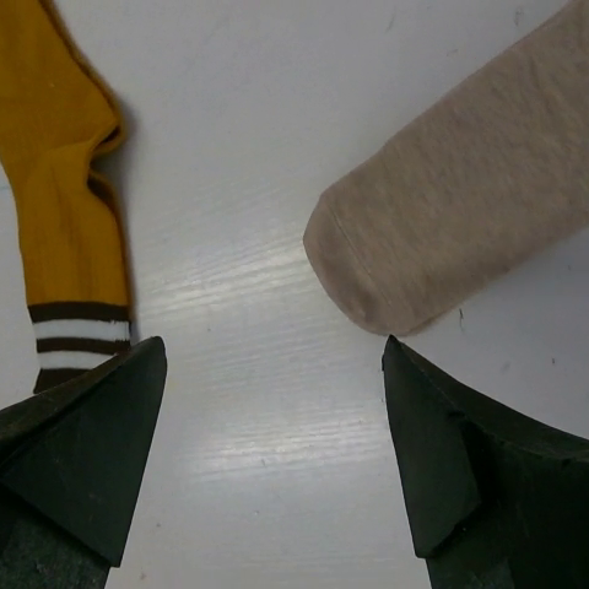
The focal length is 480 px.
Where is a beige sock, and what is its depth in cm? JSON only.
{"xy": [556, 131], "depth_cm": 19.9}
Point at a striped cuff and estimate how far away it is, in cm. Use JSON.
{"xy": [79, 336], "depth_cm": 29.6}
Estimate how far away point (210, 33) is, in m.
0.252
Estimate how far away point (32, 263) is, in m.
0.303
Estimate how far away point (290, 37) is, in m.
0.238
